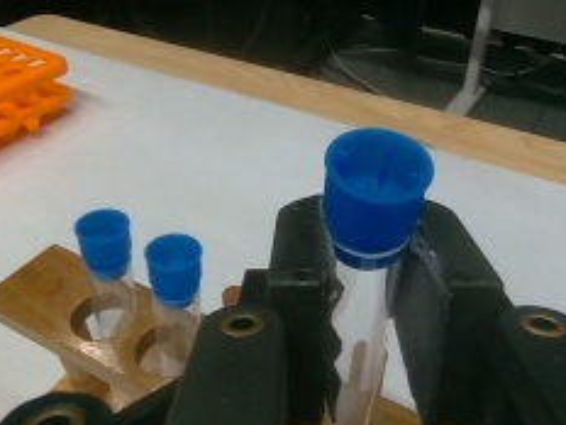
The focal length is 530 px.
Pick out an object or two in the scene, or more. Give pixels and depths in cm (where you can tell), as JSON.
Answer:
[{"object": "blue-capped clear plastic tube", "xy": [367, 277]}, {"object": "wooden rack", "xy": [54, 289], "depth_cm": 20.0}]

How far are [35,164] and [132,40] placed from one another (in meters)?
0.29

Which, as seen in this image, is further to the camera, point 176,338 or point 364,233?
point 176,338

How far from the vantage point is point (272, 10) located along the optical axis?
1.60 m

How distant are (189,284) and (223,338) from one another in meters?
0.09

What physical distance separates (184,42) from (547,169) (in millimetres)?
1453

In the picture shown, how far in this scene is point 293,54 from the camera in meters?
1.78

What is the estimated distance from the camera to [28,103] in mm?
444

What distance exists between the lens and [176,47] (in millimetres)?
626

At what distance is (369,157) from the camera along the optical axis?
7.3cm

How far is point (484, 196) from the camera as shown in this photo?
37.2cm

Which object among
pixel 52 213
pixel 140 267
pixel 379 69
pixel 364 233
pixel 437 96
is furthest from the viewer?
pixel 379 69

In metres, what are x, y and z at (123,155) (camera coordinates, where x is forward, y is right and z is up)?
(0.421, -0.124, 0.045)

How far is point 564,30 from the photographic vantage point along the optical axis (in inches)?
59.57

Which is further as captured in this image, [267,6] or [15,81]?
[267,6]

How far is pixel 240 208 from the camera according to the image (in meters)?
0.37

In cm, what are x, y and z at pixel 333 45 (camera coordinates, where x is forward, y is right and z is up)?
(205.8, 19.8, 65.1)

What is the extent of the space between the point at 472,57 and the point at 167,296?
1.70 metres
